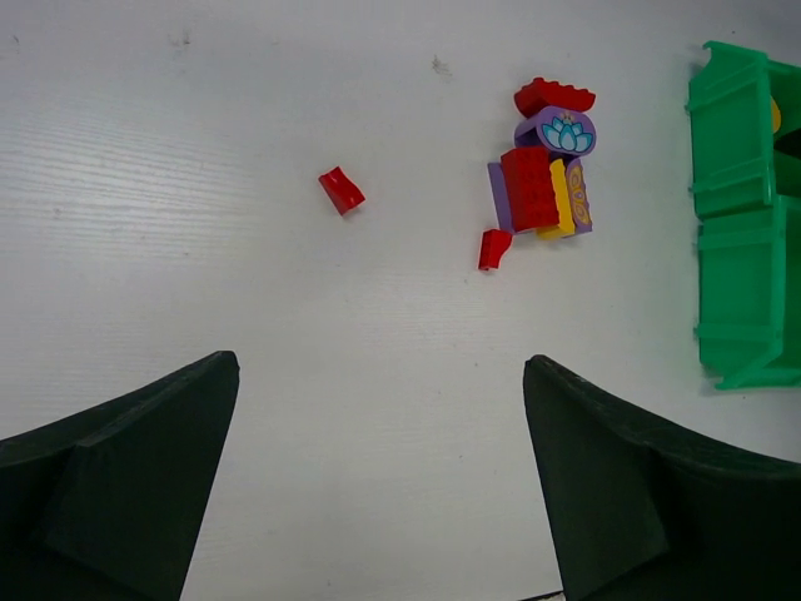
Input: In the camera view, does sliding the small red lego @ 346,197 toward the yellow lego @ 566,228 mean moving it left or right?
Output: right
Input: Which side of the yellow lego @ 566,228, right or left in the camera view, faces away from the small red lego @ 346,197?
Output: right
